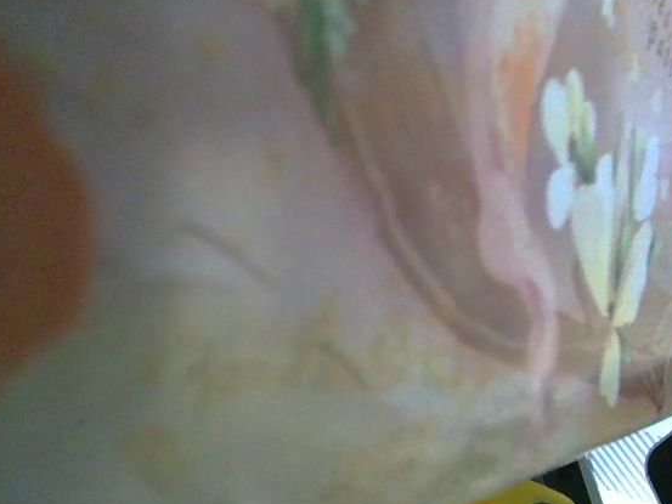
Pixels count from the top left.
The distance between the lens and the pink illustrated tin located at (417, 219) is 11.8 cm.
Along the camera's viewing axis, point (165, 120) is 7.7 cm out.
The estimated depth of point (50, 130) from the camera is 6.5 cm.
Point (63, 252) is at a depth of 6.6 cm.
